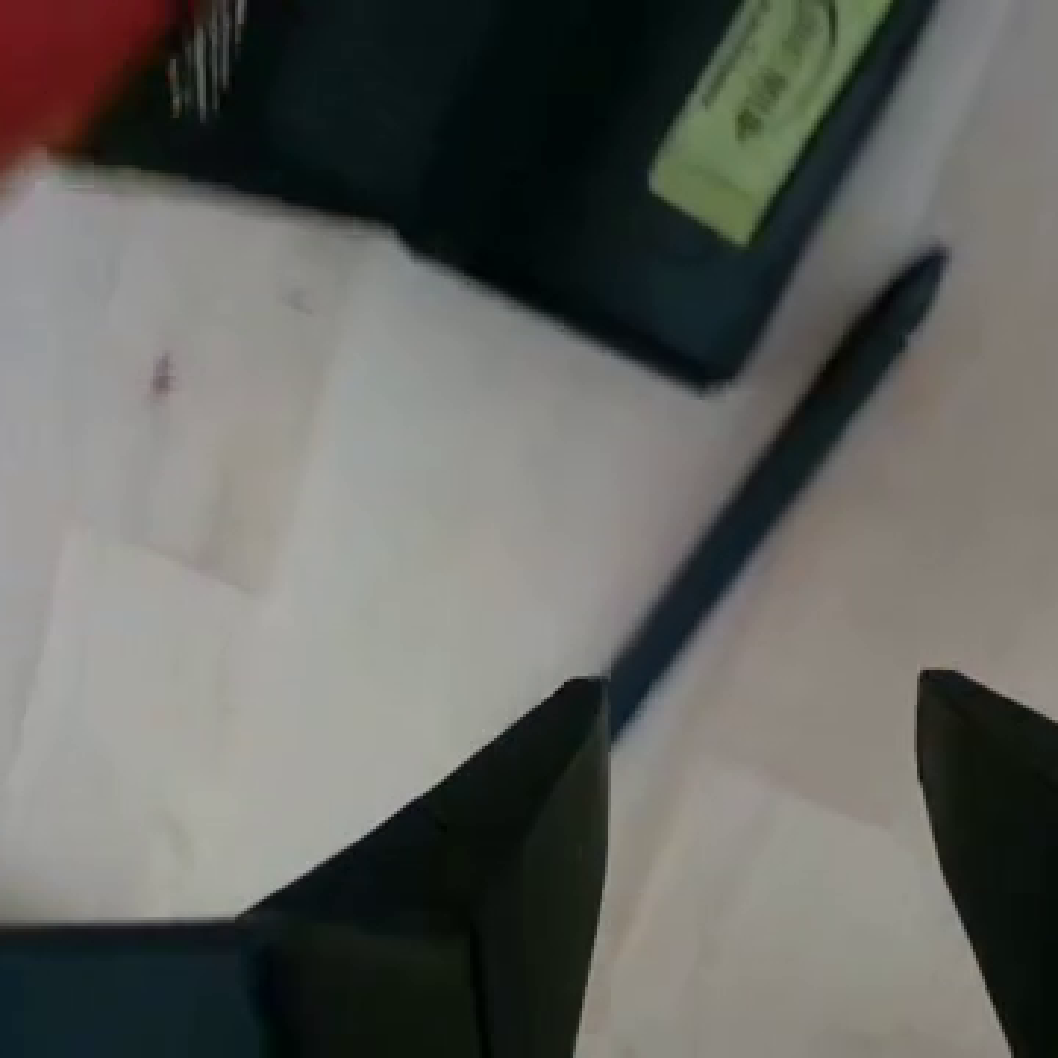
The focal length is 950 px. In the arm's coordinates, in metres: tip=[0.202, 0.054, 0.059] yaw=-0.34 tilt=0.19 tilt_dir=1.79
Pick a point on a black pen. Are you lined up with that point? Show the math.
Black pen: pixel (771, 489)
Where the gripper would land: (760, 573)
Offset right in the image ≈ 0.002 m
Offset up in the image ≈ 0.016 m
Image right, in the arm's axes = (cos(yaw), sin(yaw)) = (cos(-0.34), sin(-0.34)) = (0.943, -0.333)
Image up, in the arm's axes = (-sin(yaw), cos(yaw)) = (0.333, 0.943)
Move = offset right * image right + offset up * image up = 0.002 * (0.943, -0.333) + 0.016 * (0.333, 0.943) = (0.007, 0.014) m
Goal = tip + move = (0.202, 0.054) + (0.007, 0.014) = (0.209, 0.068) m
Distance to move = sqrt(0.007^2 + 0.014^2) = 0.016 m
Lined up (within 0.02 m)? 0.016 < 0.02, so yes
